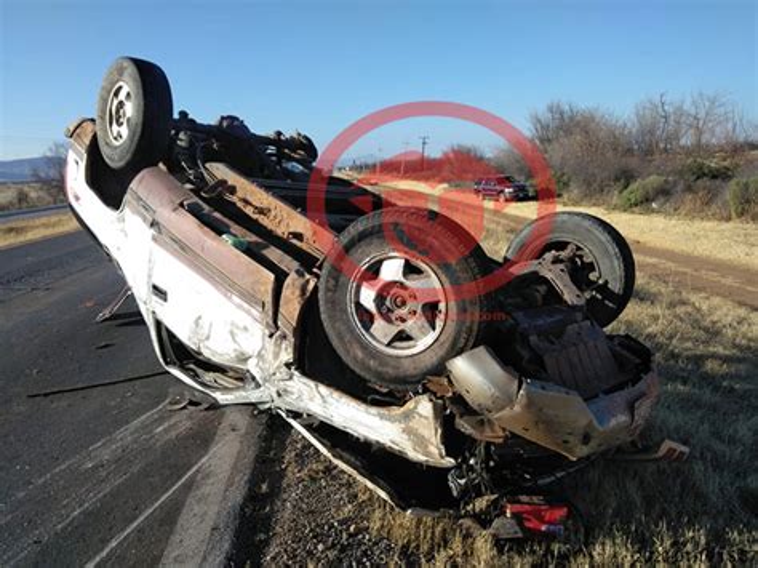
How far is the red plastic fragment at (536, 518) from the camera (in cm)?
312.9
